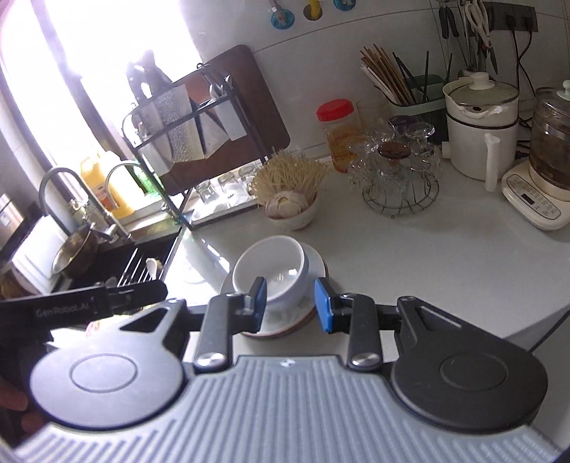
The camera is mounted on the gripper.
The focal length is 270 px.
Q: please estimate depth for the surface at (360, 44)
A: The surface at (360, 44) sits 0.525 m from the camera.
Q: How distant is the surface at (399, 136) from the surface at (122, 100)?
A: The real-world distance between the surface at (122, 100) and the surface at (399, 136) is approximately 0.905 m.
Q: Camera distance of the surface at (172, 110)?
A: The surface at (172, 110) appears at a camera distance of 0.508 m.
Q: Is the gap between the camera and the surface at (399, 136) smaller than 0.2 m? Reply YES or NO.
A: NO
